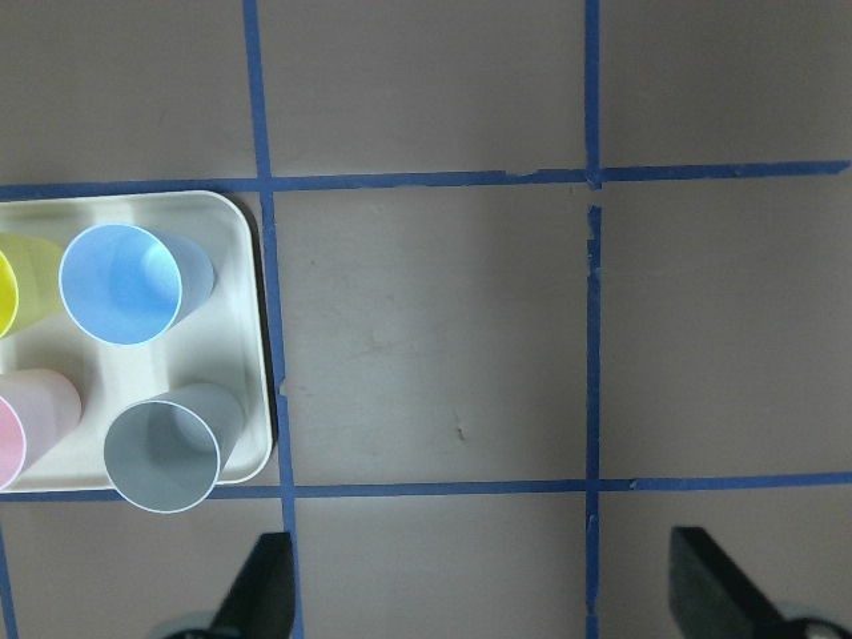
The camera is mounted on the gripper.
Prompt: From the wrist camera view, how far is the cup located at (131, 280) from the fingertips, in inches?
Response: 14.7 in

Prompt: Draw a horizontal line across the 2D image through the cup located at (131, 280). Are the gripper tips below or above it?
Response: below

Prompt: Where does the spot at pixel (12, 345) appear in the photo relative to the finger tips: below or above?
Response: above

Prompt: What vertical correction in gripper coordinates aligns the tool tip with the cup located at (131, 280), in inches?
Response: up: 2.2 in

